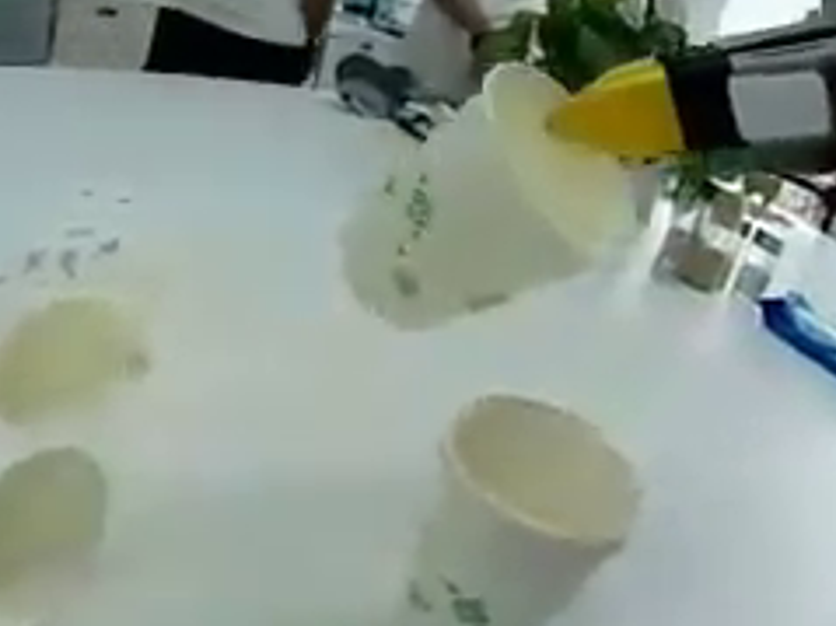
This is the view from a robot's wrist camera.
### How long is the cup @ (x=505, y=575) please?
I'd guess 94 mm.

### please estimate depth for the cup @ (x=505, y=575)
It's about 221 mm away.

